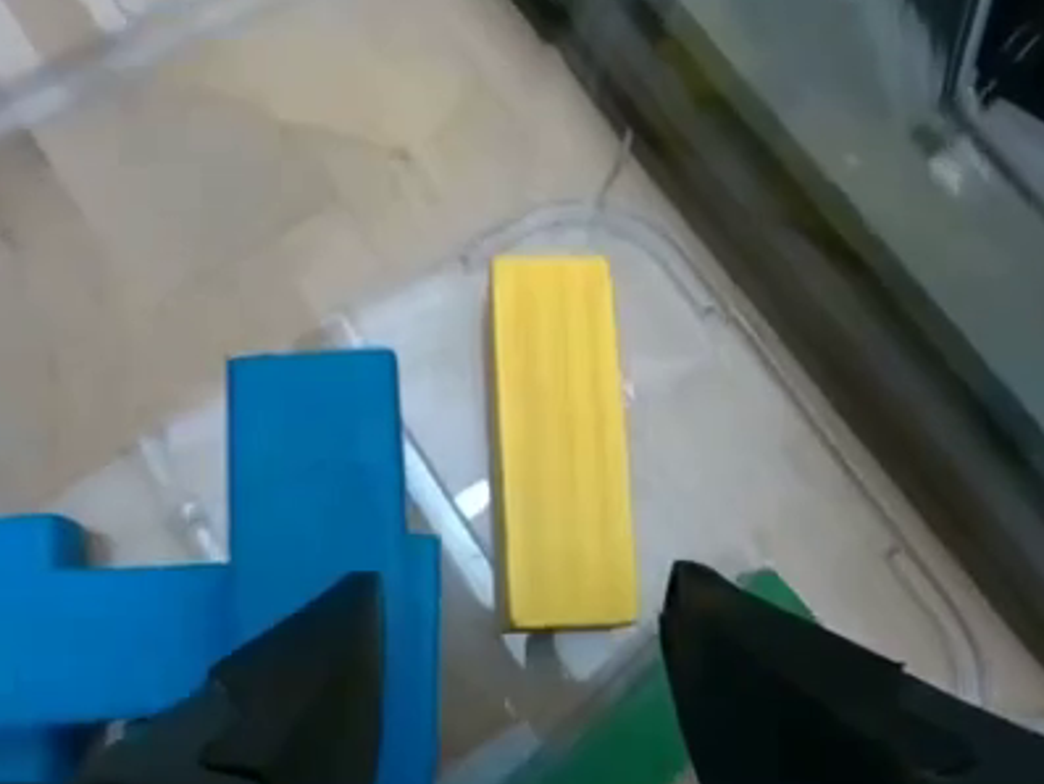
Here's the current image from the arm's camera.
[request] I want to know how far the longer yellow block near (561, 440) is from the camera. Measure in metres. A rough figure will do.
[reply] 0.16 metres or so.
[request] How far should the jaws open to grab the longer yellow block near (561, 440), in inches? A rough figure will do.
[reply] Around 1 inch across.
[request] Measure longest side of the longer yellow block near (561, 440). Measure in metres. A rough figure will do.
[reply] around 0.07 metres
